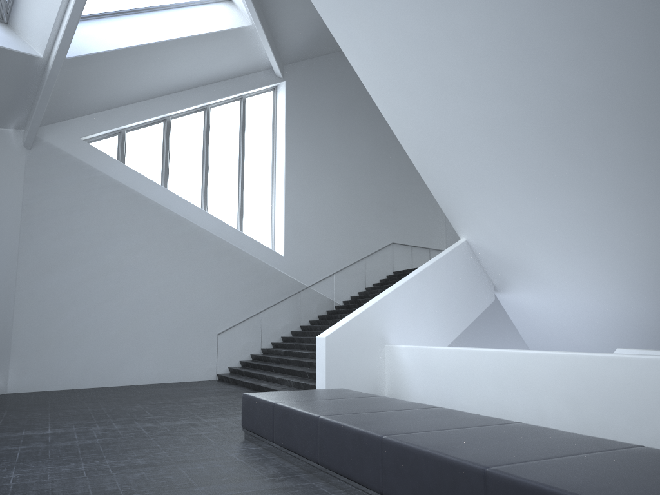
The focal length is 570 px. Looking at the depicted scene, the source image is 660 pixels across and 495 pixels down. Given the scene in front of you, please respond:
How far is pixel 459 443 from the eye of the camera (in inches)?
161

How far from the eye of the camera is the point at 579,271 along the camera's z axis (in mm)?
12039

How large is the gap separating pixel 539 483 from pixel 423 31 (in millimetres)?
8015

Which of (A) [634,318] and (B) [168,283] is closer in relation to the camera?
(A) [634,318]

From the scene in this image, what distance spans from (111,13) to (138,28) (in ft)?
2.23

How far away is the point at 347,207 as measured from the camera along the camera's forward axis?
20270 millimetres

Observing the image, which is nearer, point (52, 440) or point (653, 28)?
point (653, 28)

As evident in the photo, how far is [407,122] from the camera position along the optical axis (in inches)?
478

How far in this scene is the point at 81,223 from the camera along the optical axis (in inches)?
552

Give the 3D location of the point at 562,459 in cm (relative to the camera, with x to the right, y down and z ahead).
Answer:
(147, 133, 360)

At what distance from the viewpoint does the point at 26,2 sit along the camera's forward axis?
11.4 m

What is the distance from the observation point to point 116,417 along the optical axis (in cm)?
905

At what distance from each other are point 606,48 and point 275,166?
507 inches

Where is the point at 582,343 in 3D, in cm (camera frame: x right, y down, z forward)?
(657, 251, 1488)

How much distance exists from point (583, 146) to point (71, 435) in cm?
853

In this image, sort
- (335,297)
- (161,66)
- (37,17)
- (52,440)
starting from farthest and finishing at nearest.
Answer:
1. (335,297)
2. (161,66)
3. (37,17)
4. (52,440)

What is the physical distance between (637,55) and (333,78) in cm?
1449

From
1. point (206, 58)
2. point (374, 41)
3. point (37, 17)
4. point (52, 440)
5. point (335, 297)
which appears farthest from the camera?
point (335, 297)

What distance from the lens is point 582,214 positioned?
10.3 m

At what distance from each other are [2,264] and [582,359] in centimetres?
1163

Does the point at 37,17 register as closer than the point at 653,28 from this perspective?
No

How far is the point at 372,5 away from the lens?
9.82 meters

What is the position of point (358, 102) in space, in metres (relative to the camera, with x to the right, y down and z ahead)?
(1.04, -5.38, 21.24)
